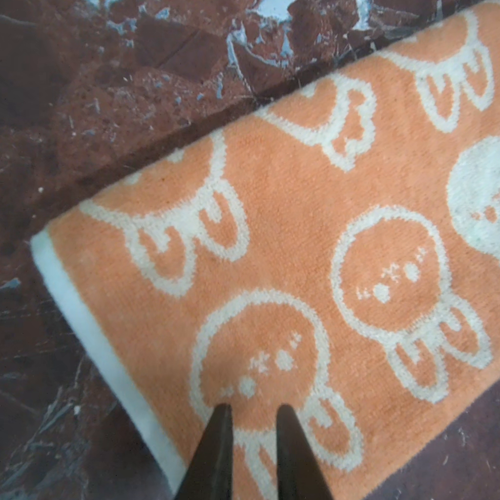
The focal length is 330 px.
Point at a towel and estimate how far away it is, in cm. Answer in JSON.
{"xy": [343, 258], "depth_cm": 12.1}
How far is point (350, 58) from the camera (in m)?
0.142
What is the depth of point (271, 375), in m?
0.113
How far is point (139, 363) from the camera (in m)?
0.100
